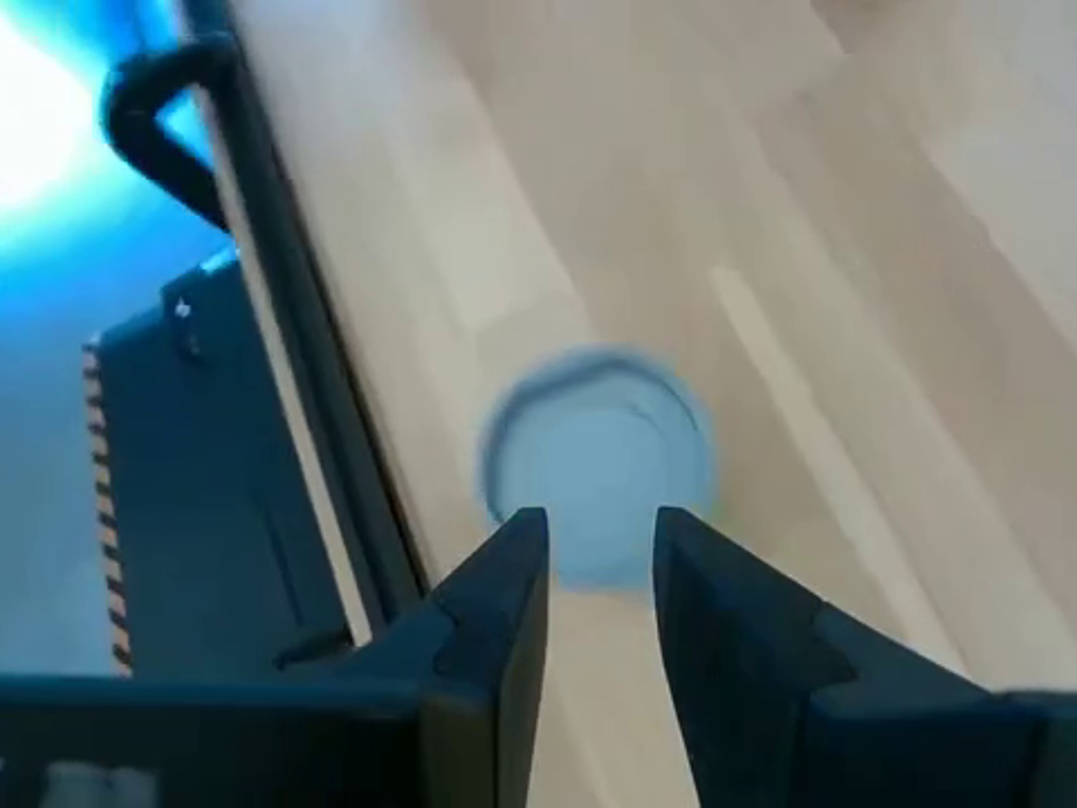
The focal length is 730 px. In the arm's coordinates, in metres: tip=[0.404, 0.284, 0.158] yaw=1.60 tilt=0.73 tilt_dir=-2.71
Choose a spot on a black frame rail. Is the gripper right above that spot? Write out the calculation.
Black frame rail: at (290, 337)
Where the gripper would land: (710, 599)
Error right in the picture: about -0.162 m
Error up in the picture: about 0.109 m
Picture right, in the arm's axes = (cos(yaw), sin(yaw)) = (cos(1.60), sin(1.60)) = (-0.029, 1.000)
Picture up, in the arm's axes = (-sin(yaw), cos(yaw)) = (-1.000, -0.029)
Move = error right * picture right + error up * picture up = -0.162 * (-0.029, 1.000) + 0.109 * (-1.000, -0.029) = (-0.104, -0.165) m
Target = tip + move = (0.404, 0.284) + (-0.104, -0.165) = (0.300, 0.119) m
Distance to move = sqrt((-0.104)^2 + (-0.165)^2) = 0.195 m
Lined up (within 0.02 m)? 0.195 >= 0.02, so no
